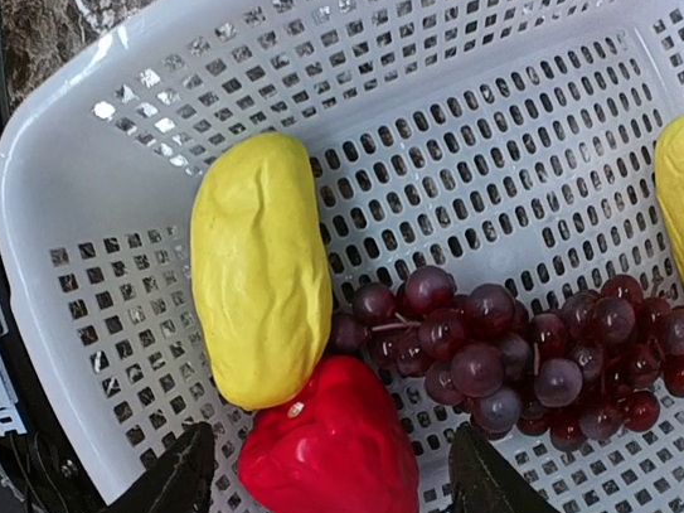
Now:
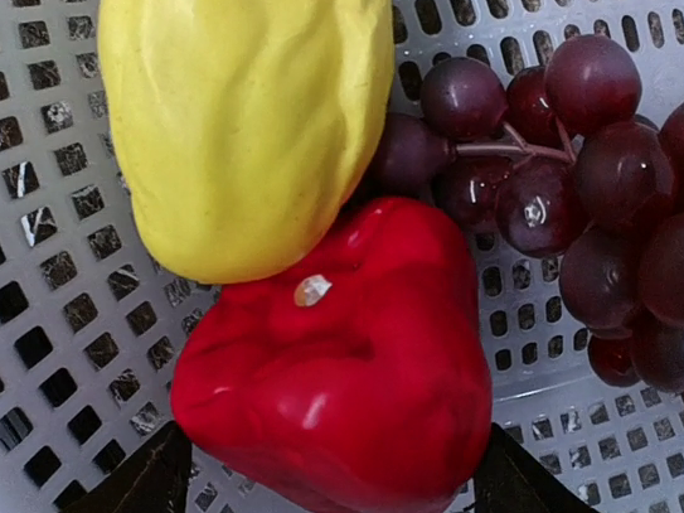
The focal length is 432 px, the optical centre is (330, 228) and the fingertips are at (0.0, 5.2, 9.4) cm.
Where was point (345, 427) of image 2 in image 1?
[314, 455]
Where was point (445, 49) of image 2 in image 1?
[365, 273]
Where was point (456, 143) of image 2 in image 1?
[371, 326]
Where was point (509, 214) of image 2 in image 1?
[396, 358]
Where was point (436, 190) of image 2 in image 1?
[370, 350]
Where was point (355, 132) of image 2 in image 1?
[316, 333]
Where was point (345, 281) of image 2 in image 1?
[310, 402]
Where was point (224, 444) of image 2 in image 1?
[264, 486]
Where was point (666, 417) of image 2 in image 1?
[551, 460]
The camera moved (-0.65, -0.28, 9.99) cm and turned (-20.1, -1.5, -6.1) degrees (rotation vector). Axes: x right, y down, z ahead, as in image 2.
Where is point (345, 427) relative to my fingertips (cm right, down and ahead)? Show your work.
Match in image 1: (314, 455)
Lens distortion: too large to triangulate
Estimated depth ≈ 6.4 cm
Right of the camera ≈ 0.2 cm
Down from the camera ≈ 3.2 cm
From the fingertips = (right, down, depth) - fingertips = (0.2, 3.2, 6.4) - (0.0, 5.2, 9.4) = (0.2, -2.0, -3.0) cm
Would closing now pinch that exact spot? no
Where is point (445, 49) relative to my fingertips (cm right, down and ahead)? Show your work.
Match in image 1: (365, 273)
Lens distortion: too large to triangulate
Estimated depth ≈ 10.3 cm
Right of the camera ≈ 3.0 cm
Down from the camera ≈ -4.6 cm
From the fingertips = (right, down, depth) - fingertips = (3.0, -4.6, 10.3) - (0.0, 5.2, 9.4) = (3.0, -9.8, 0.9) cm
Would closing now pinch that exact spot? no
